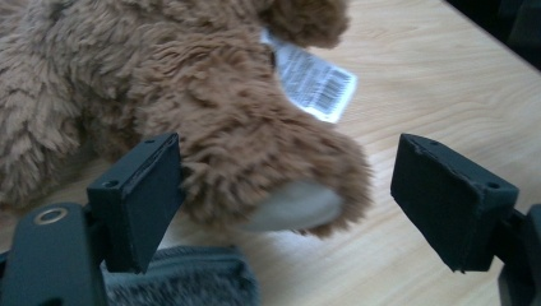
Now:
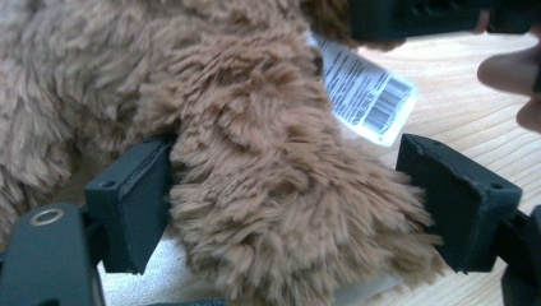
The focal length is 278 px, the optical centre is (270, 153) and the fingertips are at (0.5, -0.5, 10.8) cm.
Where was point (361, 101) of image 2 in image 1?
[310, 88]
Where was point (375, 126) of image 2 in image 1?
[322, 107]
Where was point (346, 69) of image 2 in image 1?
[299, 64]
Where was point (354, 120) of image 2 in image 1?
[304, 103]
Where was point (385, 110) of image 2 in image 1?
[330, 95]
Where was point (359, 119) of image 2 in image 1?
[309, 102]
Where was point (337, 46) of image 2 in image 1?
[291, 46]
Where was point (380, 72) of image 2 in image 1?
[326, 65]
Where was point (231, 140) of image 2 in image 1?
[195, 98]
